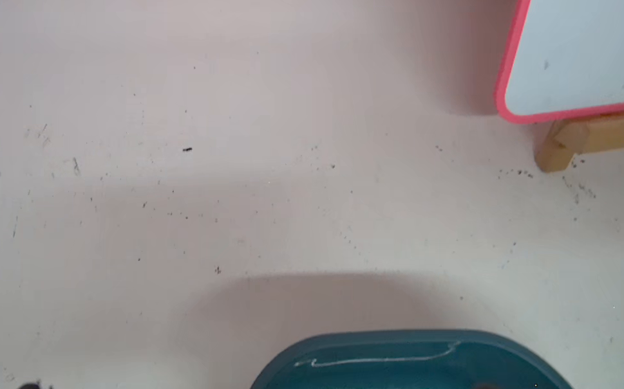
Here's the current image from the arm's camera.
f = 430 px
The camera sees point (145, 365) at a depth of 251 millimeters.
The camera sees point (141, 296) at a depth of 269 millimeters.
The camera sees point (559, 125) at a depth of 334 millimeters.
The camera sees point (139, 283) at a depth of 272 millimeters.
